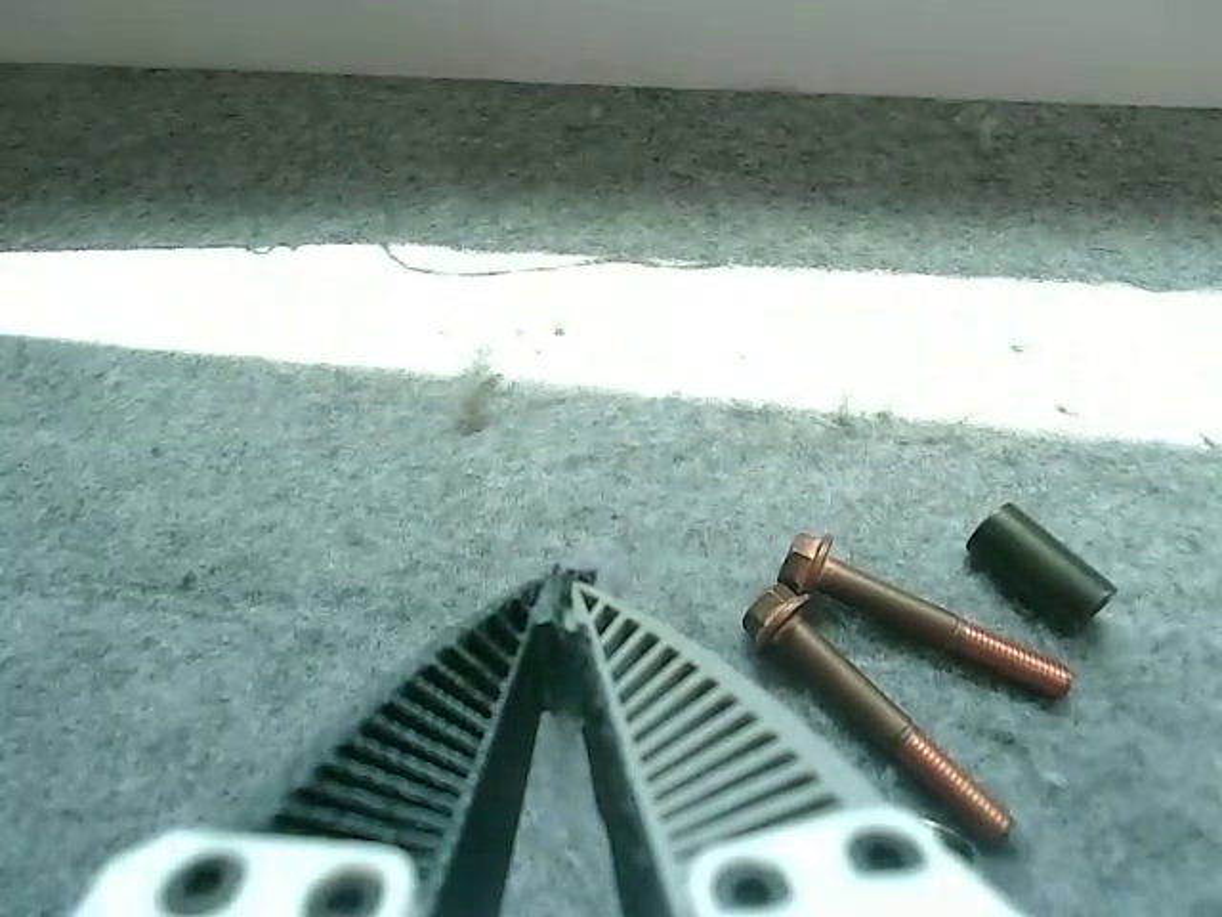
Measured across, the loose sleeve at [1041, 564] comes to 1.9 centimeters.
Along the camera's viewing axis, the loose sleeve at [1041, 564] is 22.5 centimeters out.
